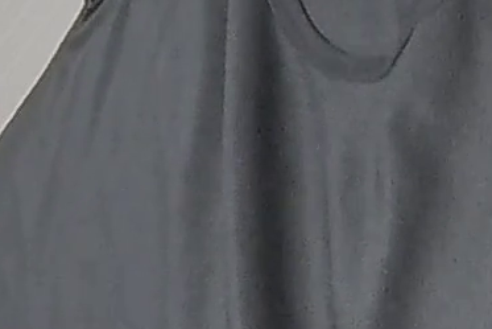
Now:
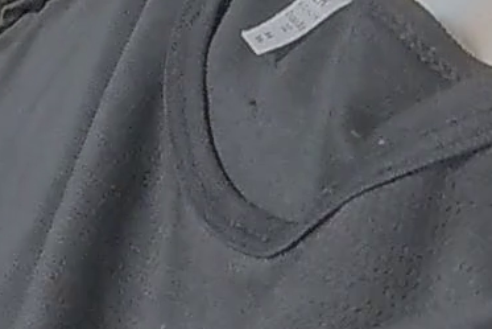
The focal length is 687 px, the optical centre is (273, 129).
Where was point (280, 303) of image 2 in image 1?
[396, 92]
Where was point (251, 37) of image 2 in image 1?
out of view
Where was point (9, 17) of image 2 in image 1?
out of view
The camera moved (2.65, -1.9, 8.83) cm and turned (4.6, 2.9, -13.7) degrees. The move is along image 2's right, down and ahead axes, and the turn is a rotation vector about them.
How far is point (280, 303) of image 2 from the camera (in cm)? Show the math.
In image 1: (396, 92)
Lens distortion: small
Corrected for the turn = (396, 92) rotated by (-4.6, -2.9, 13.7) degrees = (359, 173)
Shift in y = 173 − 303 = -130 px
Pixels from centre = 173 − 129 = 44 px
Depth = (focal length × move down − pixels from centre × move ahead) / shift = (687 × (-1.9) − 44 × 8.83) / (-130) = (-1305.3 − 388.52) / (-130) = -1693.82 / (-130) = 13.0 cm
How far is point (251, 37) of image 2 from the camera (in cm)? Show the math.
In image 1: out of view, so can't triangulate
Depth ≈ 20.3 cm
